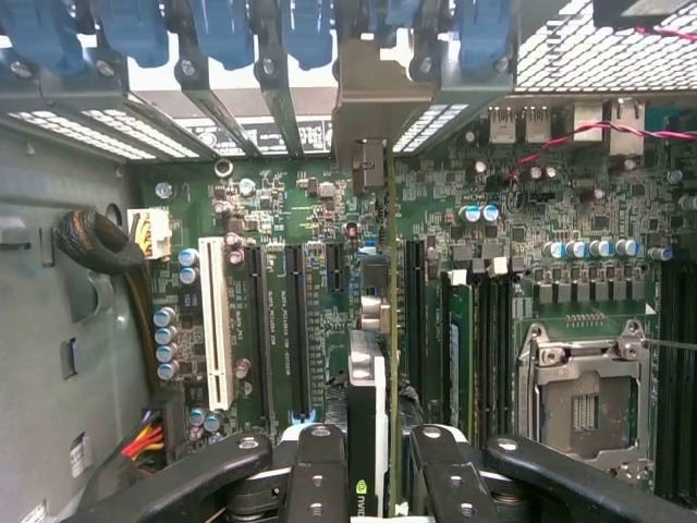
the CPU socket seen at (x=583, y=398) camera range - 24 centimeters
shallower of point (x=553, y=19) and the blue clips seen at (x=142, y=27) - the blue clips seen at (x=142, y=27)
measured depth of point (x=684, y=111) - 22 centimeters
camera distance point (x=658, y=90) minus point (x=404, y=20) - 9 centimeters
depth reading for point (x=258, y=46) - 11 centimeters
point (x=613, y=187) depth (from camera) - 23 centimeters
camera-to-point (x=461, y=26) distance - 10 centimeters
3D dist point (x=553, y=19) to the CPU socket seen at (x=583, y=398) - 20 centimeters
